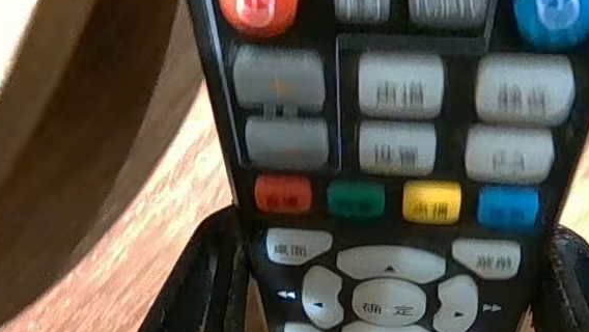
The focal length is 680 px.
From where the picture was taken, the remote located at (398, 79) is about 9.3 cm away.
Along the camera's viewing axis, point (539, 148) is 9.5 cm out.
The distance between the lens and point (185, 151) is 19.8 cm.
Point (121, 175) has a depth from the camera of 20.1 cm.
